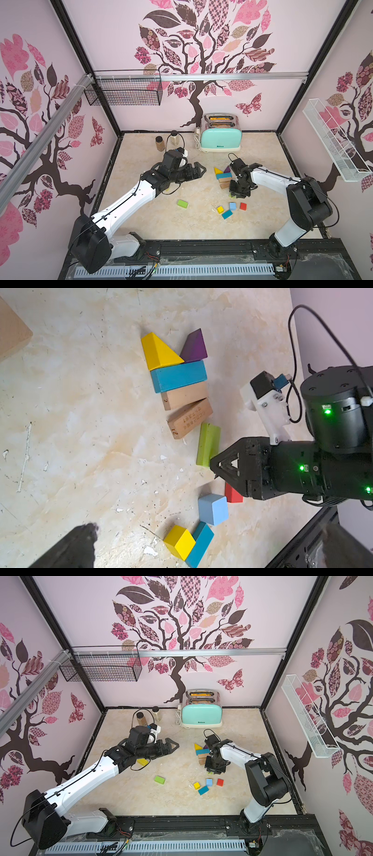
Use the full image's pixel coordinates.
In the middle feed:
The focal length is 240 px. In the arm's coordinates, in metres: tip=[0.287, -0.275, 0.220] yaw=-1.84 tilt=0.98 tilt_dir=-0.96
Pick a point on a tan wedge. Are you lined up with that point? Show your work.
Tan wedge: pixel (6, 330)
Where the gripper would land, going straight down: (61, 492)
Gap right in the picture ≈ -0.064 m
Gap up in the picture ≈ 0.128 m
Picture right, in the arm's axes = (cos(yaw), sin(yaw)) = (cos(-1.84), sin(-1.84)) = (-0.266, -0.964)
Picture up, in the arm's axes = (-sin(yaw), cos(yaw)) = (0.964, -0.266)
Move = gap right · picture right + gap up · picture up = -0.064 · (-0.266, -0.964) + 0.128 · (0.964, -0.266) = (0.140, 0.028) m
Goal = tip + move = (0.287, -0.275) + (0.140, 0.028) = (0.427, -0.247) m
Length of the move = √(0.140² + 0.028²) = 0.143 m
Lined up (within 0.02 m)? 0.143 ≥ 0.02, so no
